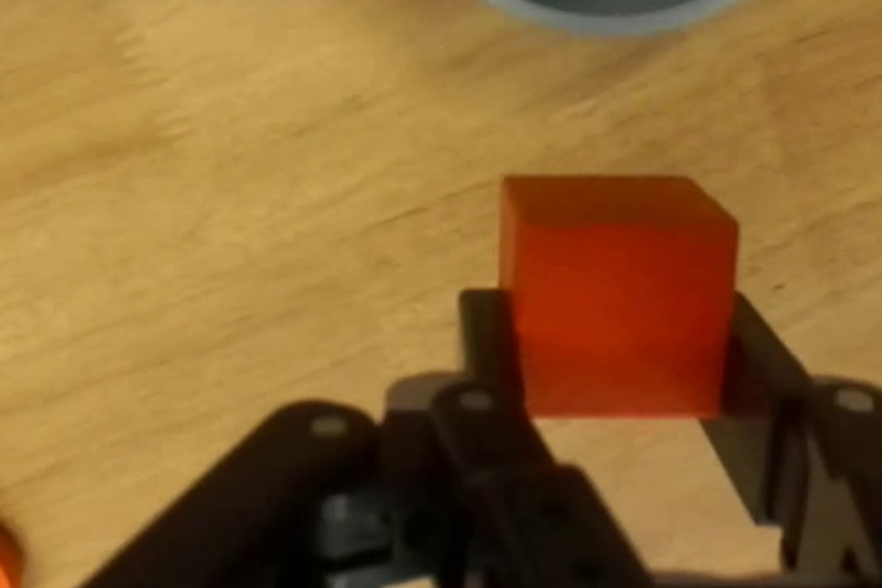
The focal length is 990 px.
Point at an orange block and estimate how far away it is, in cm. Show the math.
Location: (618, 244)
Endpoints: (510, 295), (733, 299)
Apparent size = √((733 − 510)² + (299 − 295)²) = 223 px
Real size ≈ 3.4 cm
Distance = focal length × real size / apparent size = 990 × 3.4 / 223 = 15.1 cm
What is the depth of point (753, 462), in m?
0.141
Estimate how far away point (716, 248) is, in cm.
14.7
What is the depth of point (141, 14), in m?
0.211
